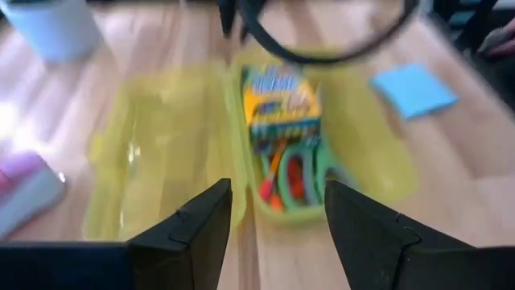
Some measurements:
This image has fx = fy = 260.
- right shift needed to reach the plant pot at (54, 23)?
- No
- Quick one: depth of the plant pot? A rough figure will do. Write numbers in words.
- Fourteen inches
